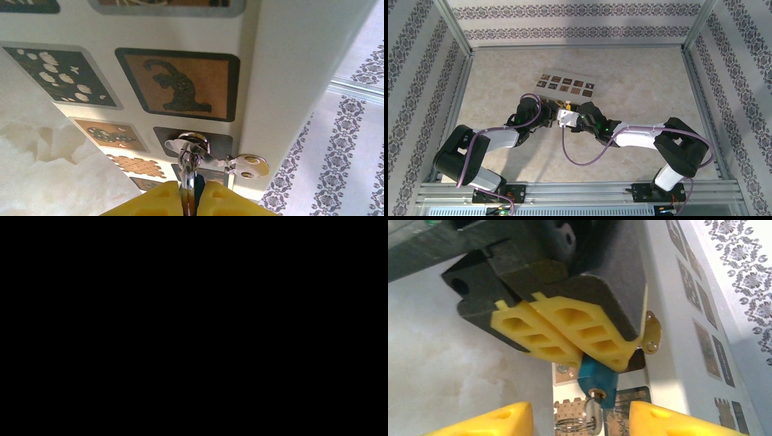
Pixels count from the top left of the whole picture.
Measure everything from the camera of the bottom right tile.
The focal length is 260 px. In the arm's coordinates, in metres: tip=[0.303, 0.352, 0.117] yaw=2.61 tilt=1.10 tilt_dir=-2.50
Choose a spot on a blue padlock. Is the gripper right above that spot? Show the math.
Blue padlock: at (596, 377)
Spot straight below the gripper: (483, 434)
Error right in the image ≈ 0.008 m
Error up in the image ≈ 0.016 m
Image right, in the arm's axes = (cos(yaw), sin(yaw)) = (cos(2.61), sin(2.61)) = (-0.862, 0.507)
Image up, in the arm's axes = (-sin(yaw), cos(yaw)) = (-0.507, -0.862)
Move = error right × image right + error up × image up = 0.008 × (-0.862, 0.507) + 0.016 × (-0.507, -0.862) = (-0.015, -0.010) m
Goal = tip + move = (0.303, 0.352) + (-0.015, -0.010) = (0.288, 0.342) m
Distance to move = √((-0.015)² + (-0.010)²) = 0.018 m
Lined up (within 0.02 m)? 0.018 < 0.02, so yes
